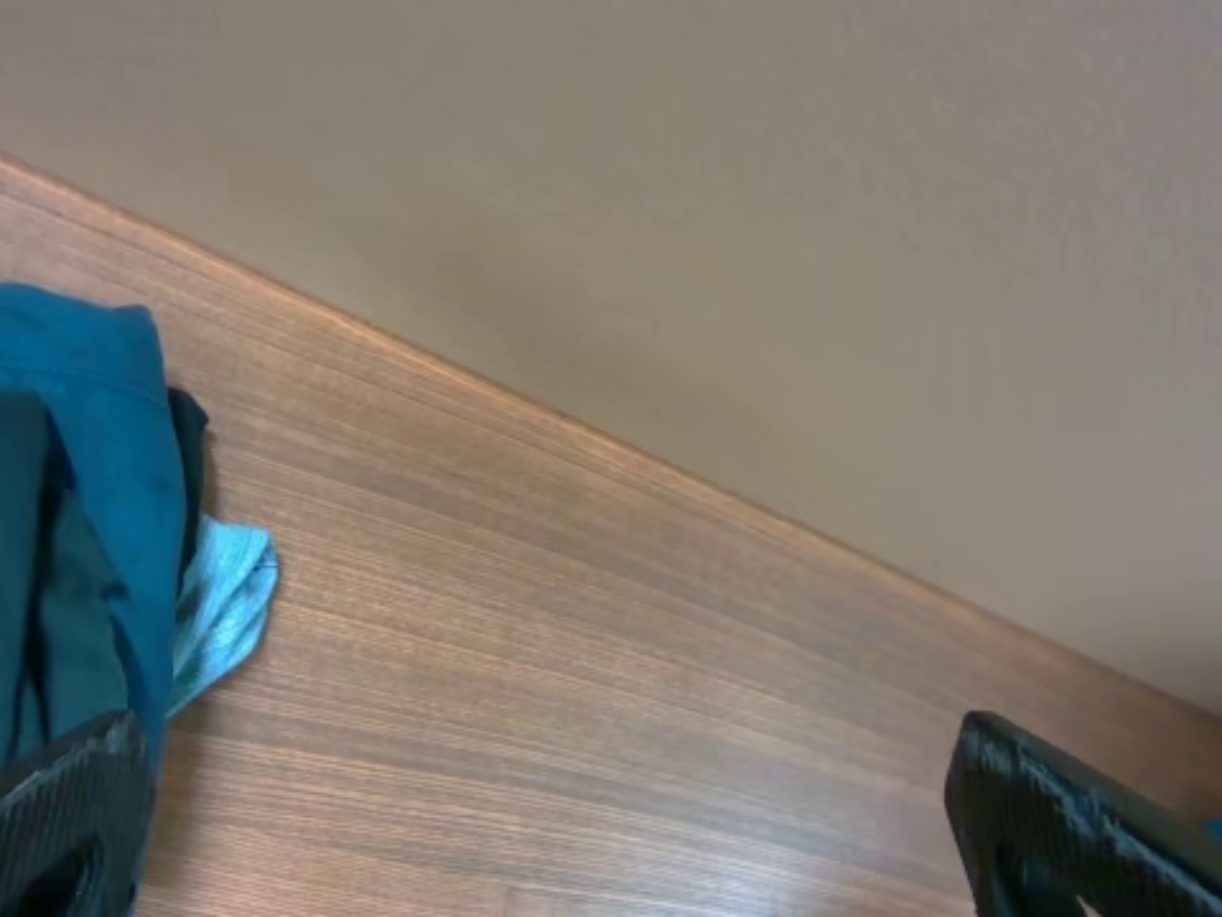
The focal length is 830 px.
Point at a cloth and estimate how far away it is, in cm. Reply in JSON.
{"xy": [230, 582], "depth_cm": 36.2}
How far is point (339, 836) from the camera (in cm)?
38.0
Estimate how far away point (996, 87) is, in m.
0.30
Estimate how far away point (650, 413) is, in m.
0.53
